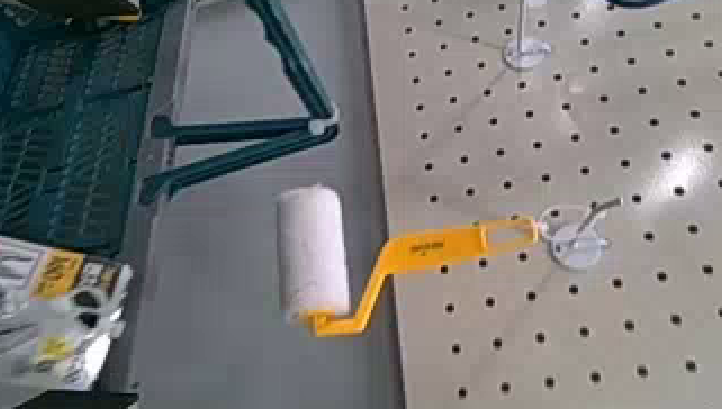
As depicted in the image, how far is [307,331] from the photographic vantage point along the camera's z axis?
404mm

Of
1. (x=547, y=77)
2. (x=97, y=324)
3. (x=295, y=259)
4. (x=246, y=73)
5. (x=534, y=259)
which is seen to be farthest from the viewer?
(x=246, y=73)

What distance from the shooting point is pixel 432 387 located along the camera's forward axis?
33.4cm

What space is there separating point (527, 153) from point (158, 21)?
296 millimetres

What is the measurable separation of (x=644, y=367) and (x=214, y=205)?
15.02 inches

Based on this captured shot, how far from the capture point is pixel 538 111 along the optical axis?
38.6cm

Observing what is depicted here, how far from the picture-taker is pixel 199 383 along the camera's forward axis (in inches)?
16.34

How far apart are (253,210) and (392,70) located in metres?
0.183

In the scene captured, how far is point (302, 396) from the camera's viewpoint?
1.265 feet

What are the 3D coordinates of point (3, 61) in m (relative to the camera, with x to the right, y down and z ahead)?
(-0.273, -0.110, 0.381)

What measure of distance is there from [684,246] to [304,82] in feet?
0.901

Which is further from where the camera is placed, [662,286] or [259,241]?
[259,241]

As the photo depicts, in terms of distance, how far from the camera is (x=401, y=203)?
0.391 metres

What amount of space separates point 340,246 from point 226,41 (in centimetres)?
36.2

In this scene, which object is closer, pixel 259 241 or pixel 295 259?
pixel 295 259

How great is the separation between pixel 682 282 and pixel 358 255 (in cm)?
23.9

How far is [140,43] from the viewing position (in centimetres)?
35.9

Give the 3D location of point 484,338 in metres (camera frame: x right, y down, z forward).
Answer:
(0.086, 0.094, 0.335)

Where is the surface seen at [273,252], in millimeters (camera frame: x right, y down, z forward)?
(-78, 43, 441)

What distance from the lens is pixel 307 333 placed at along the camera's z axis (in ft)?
1.324

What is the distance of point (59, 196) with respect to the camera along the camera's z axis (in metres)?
0.317

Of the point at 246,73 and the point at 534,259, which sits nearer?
the point at 534,259

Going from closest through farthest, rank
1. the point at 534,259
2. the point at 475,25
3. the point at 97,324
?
1. the point at 97,324
2. the point at 534,259
3. the point at 475,25
